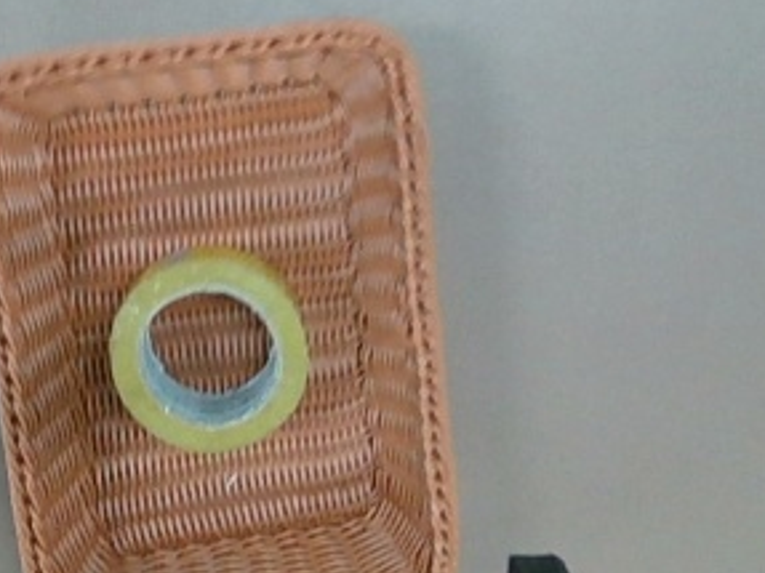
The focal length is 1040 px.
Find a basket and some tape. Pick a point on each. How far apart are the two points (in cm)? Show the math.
Basket: at (275, 142), depth ≈ 59.8 cm
Tape: at (187, 417), depth ≈ 58.0 cm
Gap across the image ≈ 16.3 cm
Depth gap = 59.8 − 58.0 = 1.8 cm
Total distance = √(gap across the image² + depth gap²) = √(16.3² + 1.8²) = 16.4 cm
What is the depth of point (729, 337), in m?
0.626
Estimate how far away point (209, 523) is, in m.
0.631
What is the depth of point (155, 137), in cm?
59.6
